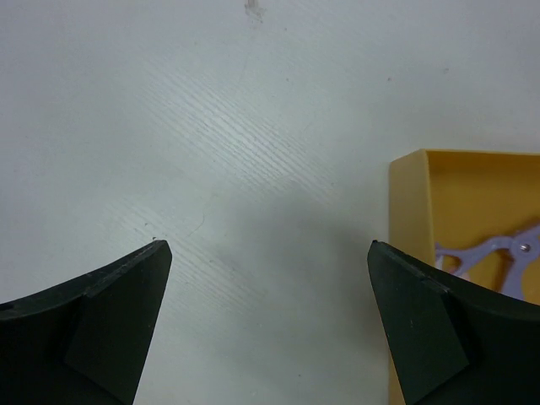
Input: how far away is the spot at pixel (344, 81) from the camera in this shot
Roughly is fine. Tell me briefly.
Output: Close to 9 inches.
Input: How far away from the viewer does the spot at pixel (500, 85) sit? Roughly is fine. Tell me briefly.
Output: Roughly 9 inches from the viewpoint.
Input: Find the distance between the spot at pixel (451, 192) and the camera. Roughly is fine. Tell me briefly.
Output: Estimated at 9 inches.
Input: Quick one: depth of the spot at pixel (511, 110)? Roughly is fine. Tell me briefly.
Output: The depth is 9 inches.
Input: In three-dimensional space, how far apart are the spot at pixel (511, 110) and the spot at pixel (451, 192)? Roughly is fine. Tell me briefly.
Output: It comes to 3 inches.
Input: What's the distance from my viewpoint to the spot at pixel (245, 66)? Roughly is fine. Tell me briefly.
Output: 9 inches from the camera.
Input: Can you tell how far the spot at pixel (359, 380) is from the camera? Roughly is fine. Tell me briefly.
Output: Depth: 9 inches.
